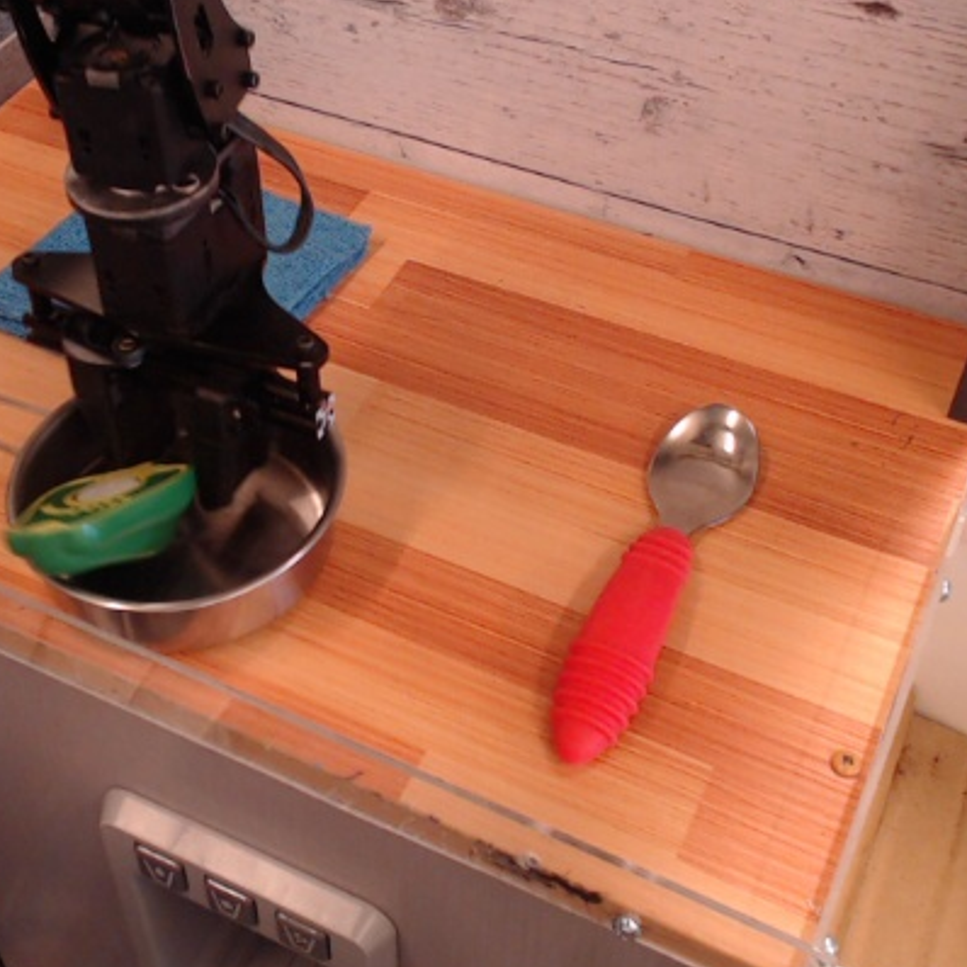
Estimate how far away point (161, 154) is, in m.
0.365
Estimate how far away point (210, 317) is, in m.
0.409
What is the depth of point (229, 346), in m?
0.400
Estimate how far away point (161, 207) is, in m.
0.371
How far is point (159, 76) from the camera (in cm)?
35.2
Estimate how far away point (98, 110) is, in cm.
36.1
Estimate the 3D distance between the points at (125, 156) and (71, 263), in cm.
6.9
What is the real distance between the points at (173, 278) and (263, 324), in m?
0.030
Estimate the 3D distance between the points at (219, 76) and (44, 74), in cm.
4.3
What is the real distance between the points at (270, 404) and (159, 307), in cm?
4.1
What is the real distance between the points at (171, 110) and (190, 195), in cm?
2.3
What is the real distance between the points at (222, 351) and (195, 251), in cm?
2.8
